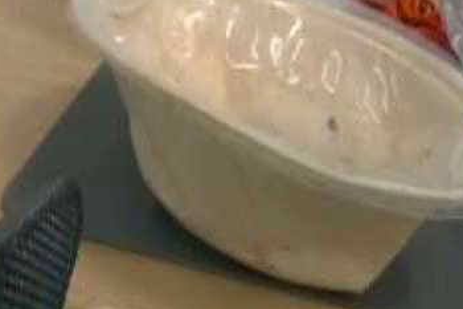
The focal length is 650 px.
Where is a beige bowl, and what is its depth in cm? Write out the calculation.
Pixel: (252, 61)
Edge pixels: (226, 253), (322, 3)
Span in the image = sqrt((322 - 226)^2 + (253 - 3)^2) = 268 px
Actual span: about 12.3 cm
Distance from the camera = focal length * actual span / span in the image = 650 * 12.3 / 268 = 29.8 cm
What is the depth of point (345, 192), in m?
0.211
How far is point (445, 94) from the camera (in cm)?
29.2
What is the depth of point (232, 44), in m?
0.332
